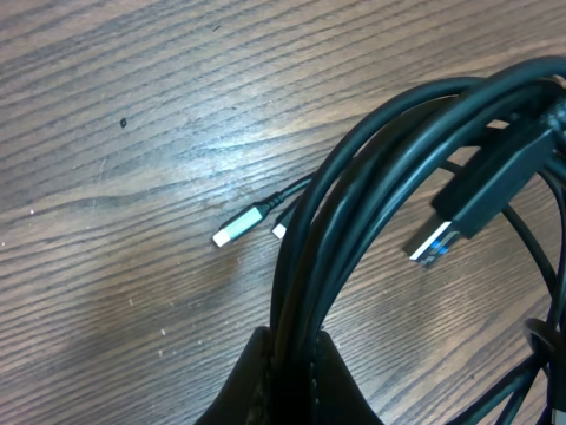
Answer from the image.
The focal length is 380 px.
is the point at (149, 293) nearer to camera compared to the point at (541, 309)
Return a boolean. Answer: True
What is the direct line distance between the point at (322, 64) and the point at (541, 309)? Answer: Close to 22.3 centimetres.
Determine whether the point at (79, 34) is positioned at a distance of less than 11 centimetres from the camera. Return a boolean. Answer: False
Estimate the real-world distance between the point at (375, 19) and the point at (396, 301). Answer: 17.8 centimetres
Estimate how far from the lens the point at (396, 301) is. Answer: 23.3 centimetres or so.
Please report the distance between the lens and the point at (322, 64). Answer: Roughly 23.1 centimetres.
